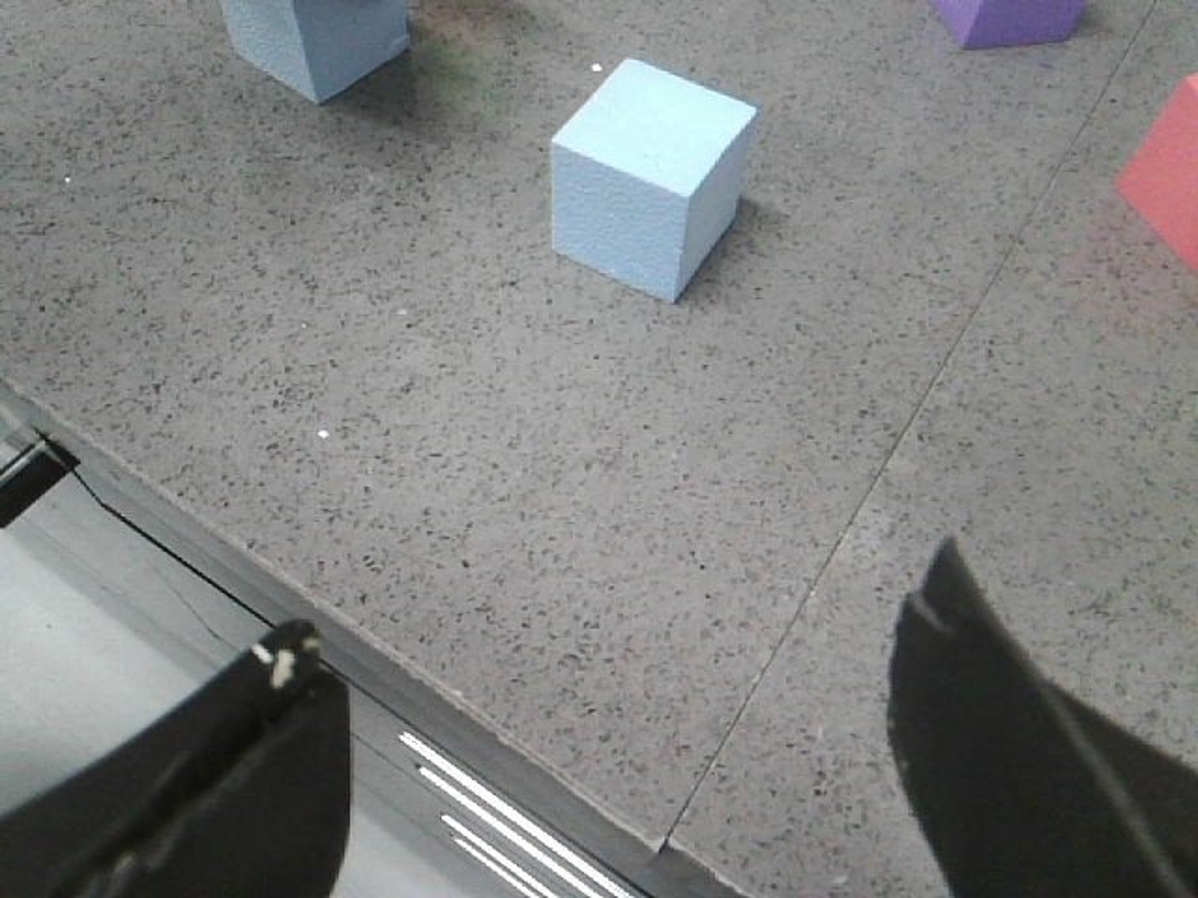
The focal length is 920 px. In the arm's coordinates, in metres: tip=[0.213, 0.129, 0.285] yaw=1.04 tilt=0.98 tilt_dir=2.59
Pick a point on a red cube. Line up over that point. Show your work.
Red cube: at (1157, 182)
Where the gripper would land: below the image
Offset right in the image ≈ 0.250 m
Offset up in the image ≈ 0.282 m
Image right, in the arm's axes = (cos(yaw), sin(yaw)) = (cos(1.04), sin(1.04)) = (0.506, 0.862)
Image up, in the arm's axes = (-sin(yaw), cos(yaw)) = (-0.862, 0.506)
Move = offset right × image right + offset up × image up = 0.250 × (0.506, 0.862) + 0.282 × (-0.862, 0.506) = (-0.117, 0.358) m
Goal = tip + move = (0.213, 0.129) + (-0.117, 0.358) = (0.096, 0.487) m
Length of the move = √((-0.117)² + 0.358²) = 0.377 m
Lined up to begin with (within 0.02 m)? 0.377 ≥ 0.02, so no
